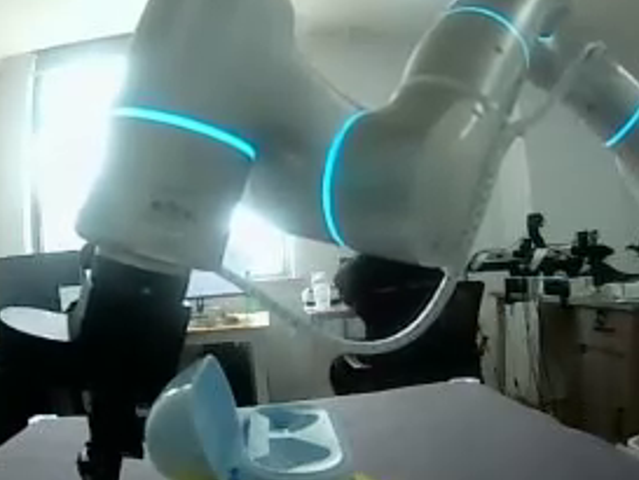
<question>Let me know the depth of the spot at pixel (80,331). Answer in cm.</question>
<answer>25.2</answer>
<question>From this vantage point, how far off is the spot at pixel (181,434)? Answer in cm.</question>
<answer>9.2</answer>
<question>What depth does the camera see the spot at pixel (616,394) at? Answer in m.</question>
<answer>1.481</answer>
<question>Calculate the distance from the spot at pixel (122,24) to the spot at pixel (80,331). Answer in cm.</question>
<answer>294.4</answer>
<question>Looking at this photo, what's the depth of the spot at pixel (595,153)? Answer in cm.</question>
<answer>287.2</answer>
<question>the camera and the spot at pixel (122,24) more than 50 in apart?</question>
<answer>yes</answer>
